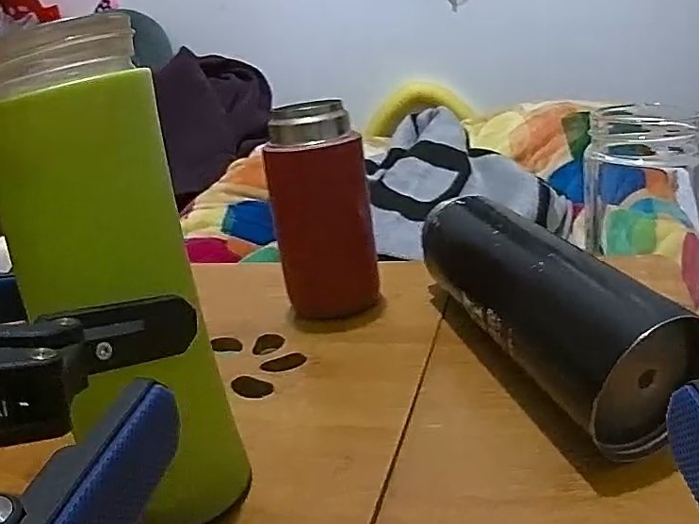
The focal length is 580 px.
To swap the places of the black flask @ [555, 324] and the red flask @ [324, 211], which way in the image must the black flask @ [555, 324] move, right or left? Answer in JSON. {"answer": "left"}
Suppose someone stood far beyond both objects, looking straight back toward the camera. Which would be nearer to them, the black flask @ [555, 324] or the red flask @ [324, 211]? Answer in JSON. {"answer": "the red flask"}
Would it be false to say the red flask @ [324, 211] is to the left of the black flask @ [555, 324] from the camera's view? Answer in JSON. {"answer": "no"}
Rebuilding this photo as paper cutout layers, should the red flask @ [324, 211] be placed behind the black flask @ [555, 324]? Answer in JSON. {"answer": "yes"}
